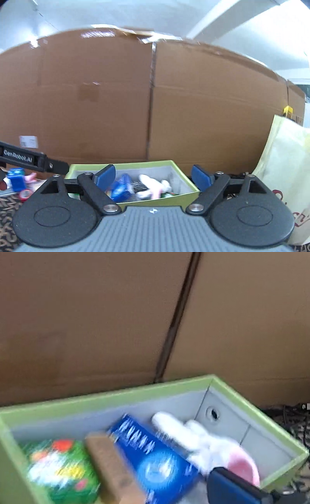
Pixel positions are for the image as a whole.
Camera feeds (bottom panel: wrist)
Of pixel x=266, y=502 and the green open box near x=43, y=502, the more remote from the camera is the green open box near x=43, y=502.
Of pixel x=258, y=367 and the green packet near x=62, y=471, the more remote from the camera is pixel x=258, y=367.
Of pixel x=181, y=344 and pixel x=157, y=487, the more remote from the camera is pixel x=181, y=344.
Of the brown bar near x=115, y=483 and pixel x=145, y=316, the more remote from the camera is pixel x=145, y=316.
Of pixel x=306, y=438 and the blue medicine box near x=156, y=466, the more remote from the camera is pixel x=306, y=438.
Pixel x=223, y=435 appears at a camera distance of forty-four centimetres.
